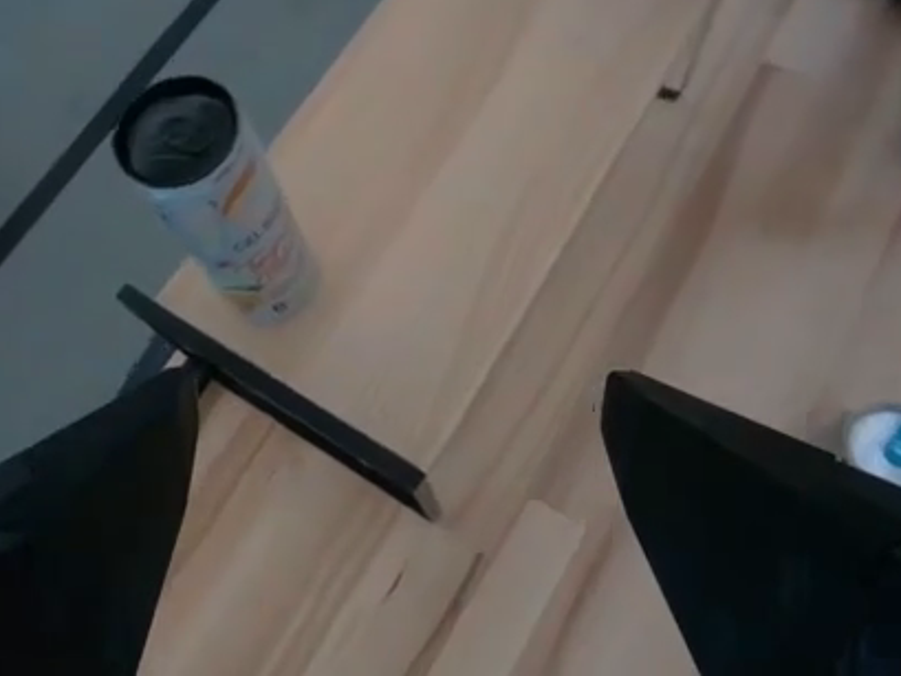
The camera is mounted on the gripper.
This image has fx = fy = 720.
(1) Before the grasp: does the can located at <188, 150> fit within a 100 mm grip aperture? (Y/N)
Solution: Y
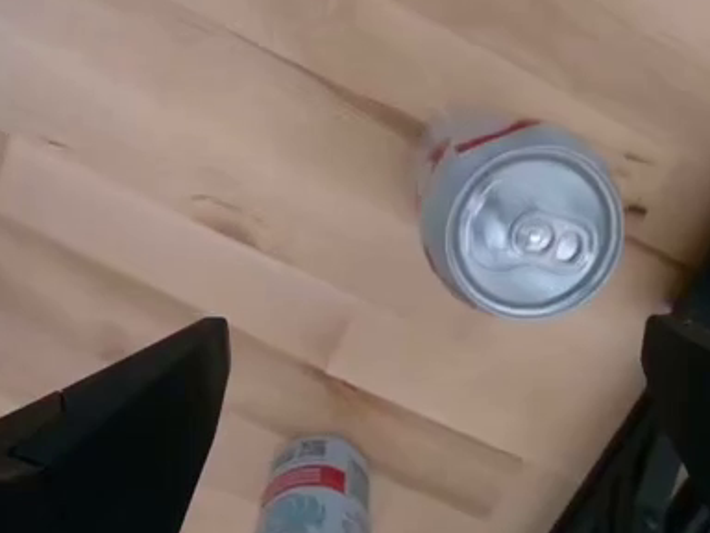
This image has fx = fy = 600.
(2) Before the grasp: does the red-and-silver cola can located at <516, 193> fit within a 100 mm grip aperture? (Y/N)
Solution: Y
